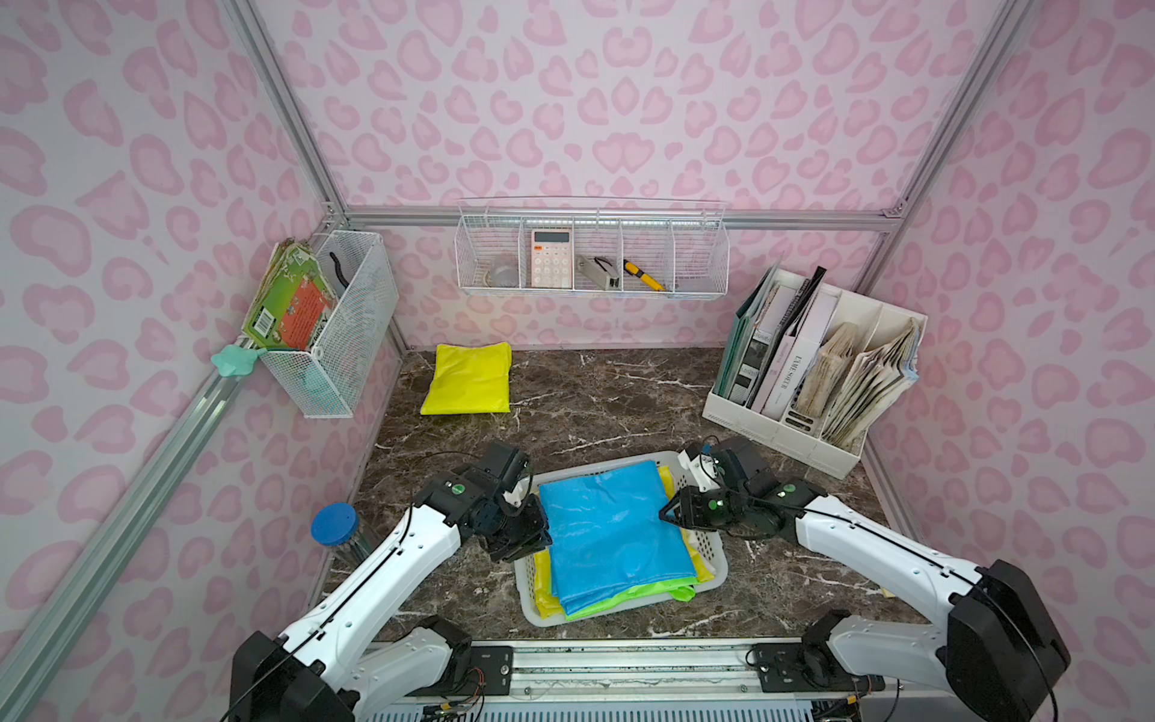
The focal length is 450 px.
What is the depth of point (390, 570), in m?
0.47
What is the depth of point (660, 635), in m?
0.79
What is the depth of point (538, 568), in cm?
78.5
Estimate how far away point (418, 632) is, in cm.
64.5
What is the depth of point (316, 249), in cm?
85.9
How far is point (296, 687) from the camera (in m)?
0.38
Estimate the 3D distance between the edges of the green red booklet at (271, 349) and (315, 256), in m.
0.17
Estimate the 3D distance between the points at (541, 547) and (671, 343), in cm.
73.6
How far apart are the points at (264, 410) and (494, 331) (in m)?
0.58
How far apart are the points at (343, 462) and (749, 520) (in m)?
0.87
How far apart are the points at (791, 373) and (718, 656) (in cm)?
55.5
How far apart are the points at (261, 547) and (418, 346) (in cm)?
63.3
